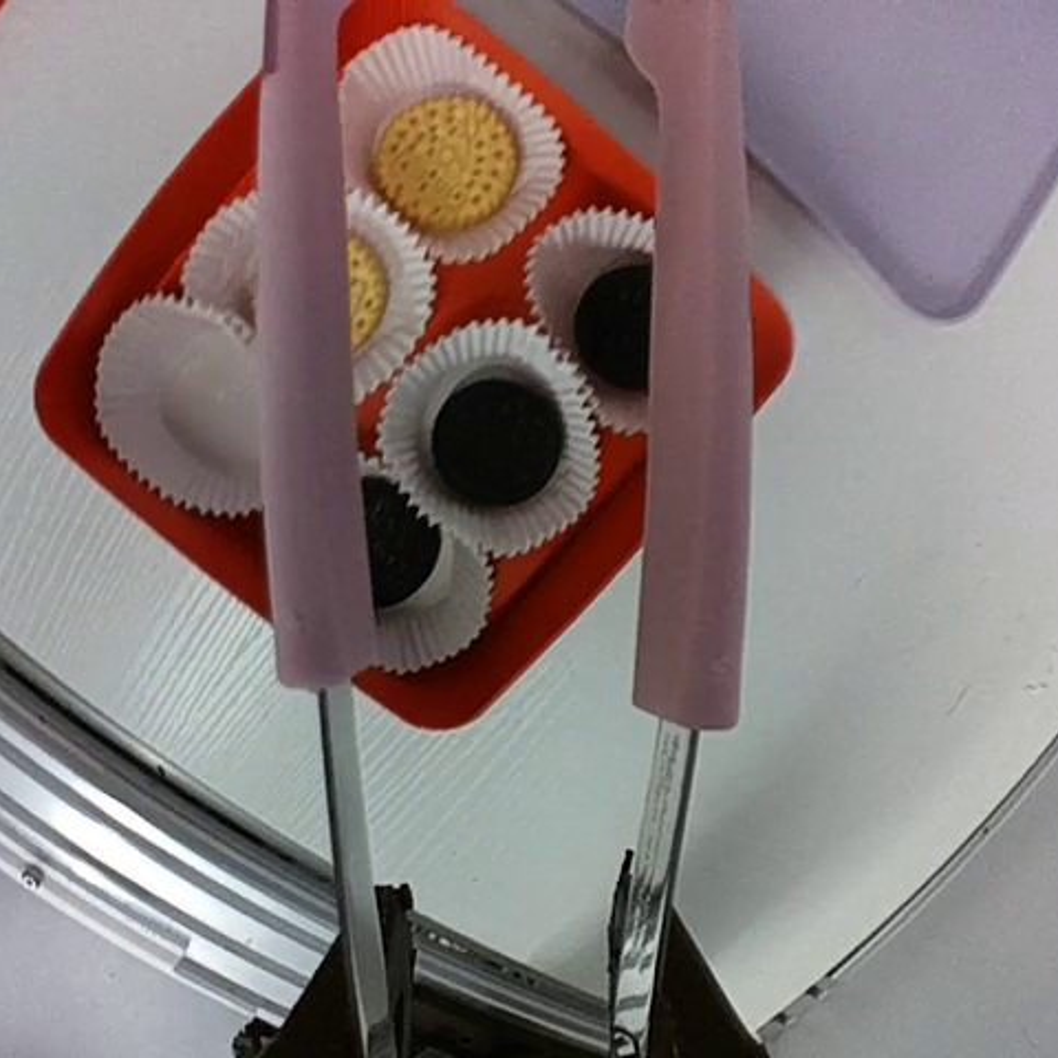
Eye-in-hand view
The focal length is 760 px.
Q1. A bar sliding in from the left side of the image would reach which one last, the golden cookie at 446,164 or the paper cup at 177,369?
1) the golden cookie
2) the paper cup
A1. 1

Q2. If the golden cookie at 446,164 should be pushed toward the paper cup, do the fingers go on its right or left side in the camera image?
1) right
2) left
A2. 1

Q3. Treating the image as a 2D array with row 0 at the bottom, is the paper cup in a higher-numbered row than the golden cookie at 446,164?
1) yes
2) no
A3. 2

